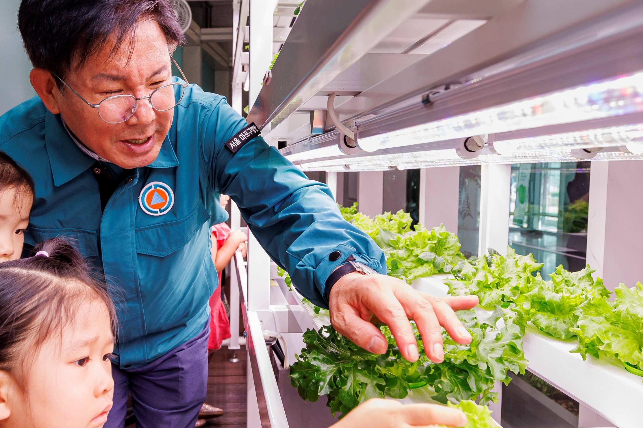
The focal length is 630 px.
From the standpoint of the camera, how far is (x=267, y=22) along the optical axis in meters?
3.16

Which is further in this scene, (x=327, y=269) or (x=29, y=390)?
(x=327, y=269)

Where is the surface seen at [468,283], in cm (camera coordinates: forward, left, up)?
(227, -53, -25)

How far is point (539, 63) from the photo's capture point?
53cm

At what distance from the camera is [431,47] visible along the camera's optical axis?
987 millimetres

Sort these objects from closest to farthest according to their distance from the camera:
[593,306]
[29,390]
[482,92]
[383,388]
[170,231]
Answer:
[482,92], [29,390], [383,388], [593,306], [170,231]

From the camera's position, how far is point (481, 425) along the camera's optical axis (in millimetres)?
1004

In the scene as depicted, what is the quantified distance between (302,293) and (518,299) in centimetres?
72

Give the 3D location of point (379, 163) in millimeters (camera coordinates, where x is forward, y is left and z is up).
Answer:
(2563, -232, 200)

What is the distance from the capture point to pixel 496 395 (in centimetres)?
143

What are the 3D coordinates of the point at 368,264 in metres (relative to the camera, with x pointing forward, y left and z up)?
(1.41, -0.10, -0.11)

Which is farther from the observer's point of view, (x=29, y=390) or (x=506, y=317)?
(x=506, y=317)

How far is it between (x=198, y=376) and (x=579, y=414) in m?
1.57

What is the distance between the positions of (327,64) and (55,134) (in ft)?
4.36

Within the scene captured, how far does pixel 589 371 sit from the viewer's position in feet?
4.73

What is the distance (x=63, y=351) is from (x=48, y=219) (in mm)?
836

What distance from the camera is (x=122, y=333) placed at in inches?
75.4

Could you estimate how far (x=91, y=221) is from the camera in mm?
1851

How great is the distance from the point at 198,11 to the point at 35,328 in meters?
9.95

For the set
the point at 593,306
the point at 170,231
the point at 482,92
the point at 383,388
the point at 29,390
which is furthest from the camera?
the point at 170,231

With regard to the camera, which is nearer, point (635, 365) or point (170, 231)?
point (635, 365)

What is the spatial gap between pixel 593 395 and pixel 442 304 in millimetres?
546

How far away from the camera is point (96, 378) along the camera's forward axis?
1.10 meters
